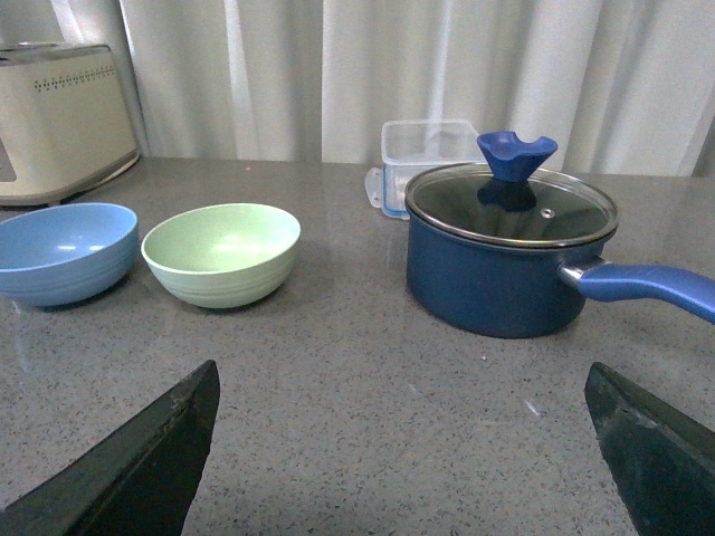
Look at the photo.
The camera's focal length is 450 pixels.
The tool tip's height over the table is 15.5 centimeters.
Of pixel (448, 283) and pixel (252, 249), pixel (448, 283) is higher.
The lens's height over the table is 22.5 centimeters.
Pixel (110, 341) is 0.0 centimeters above the table.
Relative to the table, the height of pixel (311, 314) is 0.0 centimeters.
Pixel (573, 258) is 7.6 centimeters above the table.
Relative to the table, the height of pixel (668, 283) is 9.1 centimeters.
